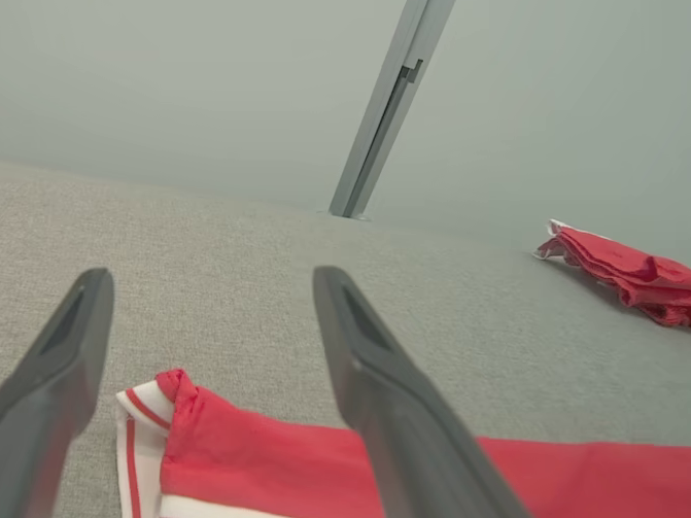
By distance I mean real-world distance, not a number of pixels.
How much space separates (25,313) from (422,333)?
10.36 inches

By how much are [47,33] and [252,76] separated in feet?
0.932

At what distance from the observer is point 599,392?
1.299 ft

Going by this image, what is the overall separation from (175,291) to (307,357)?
0.096 metres

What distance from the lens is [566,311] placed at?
0.499 meters

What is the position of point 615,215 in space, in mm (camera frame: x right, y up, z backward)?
(476, 79, -1033)

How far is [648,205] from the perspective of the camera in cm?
103.9

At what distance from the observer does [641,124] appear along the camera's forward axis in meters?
0.940

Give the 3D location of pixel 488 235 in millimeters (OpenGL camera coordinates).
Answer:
(248, 43, -984)

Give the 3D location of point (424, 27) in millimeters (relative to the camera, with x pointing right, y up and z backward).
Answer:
(111, 332, -755)

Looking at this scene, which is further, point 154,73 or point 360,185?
point 360,185

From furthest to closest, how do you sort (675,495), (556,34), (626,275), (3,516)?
(556,34) → (626,275) → (675,495) → (3,516)

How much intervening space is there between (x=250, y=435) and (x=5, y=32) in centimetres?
64.9

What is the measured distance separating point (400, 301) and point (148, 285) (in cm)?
19.2

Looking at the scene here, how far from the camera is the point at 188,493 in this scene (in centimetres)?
20.1

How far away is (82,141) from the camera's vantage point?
673mm

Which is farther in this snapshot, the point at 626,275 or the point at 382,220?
the point at 382,220

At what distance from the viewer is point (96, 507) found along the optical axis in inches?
7.58

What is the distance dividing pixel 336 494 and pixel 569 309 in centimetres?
34.7

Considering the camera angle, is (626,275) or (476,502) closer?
(476,502)

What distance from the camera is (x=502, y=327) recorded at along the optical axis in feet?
1.393

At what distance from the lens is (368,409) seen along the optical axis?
0.259ft

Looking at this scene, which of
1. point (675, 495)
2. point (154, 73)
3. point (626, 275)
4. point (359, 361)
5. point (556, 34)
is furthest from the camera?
point (556, 34)
